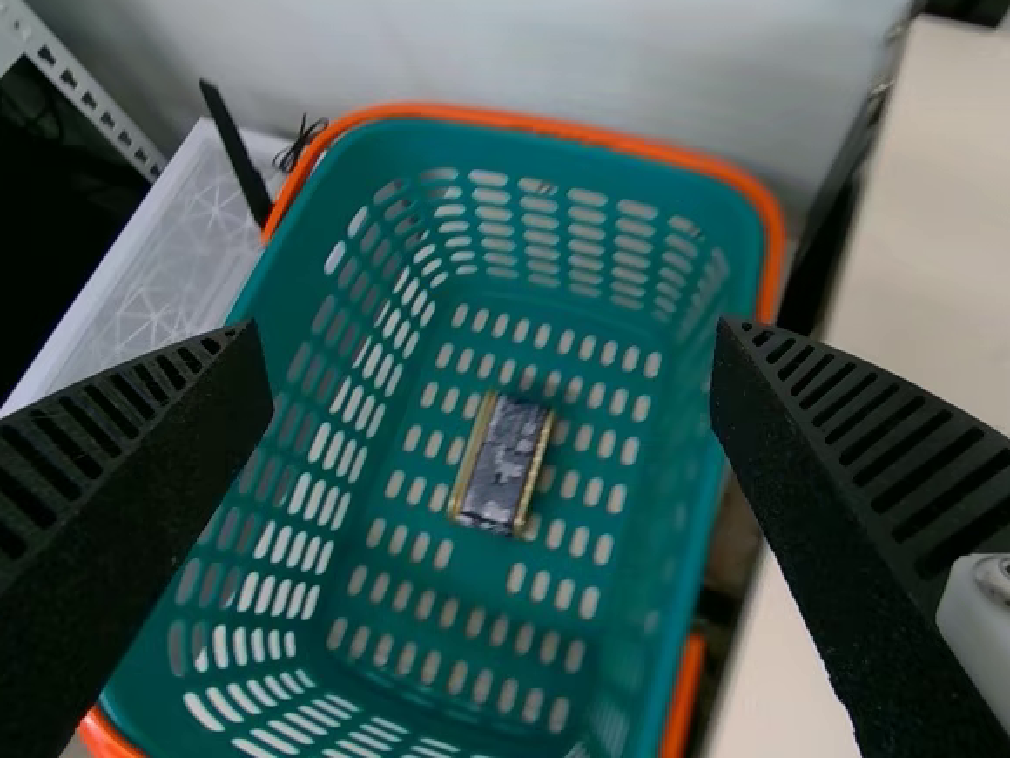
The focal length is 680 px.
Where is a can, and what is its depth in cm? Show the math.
Pixel: (504, 467)
Edge pixels: (481, 528), (519, 402)
Apparent size = √((519 − 481)² + (528 − 402)²) = 132 px
Real size ≈ 9.1 cm
Depth = focal length × real size / apparent size = 680 × 9.1 / 132 = 46.9 cm
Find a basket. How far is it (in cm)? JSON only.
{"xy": [514, 128], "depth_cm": 42.5}
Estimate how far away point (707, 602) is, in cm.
28.7
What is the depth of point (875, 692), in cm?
7.7
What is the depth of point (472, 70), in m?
0.62
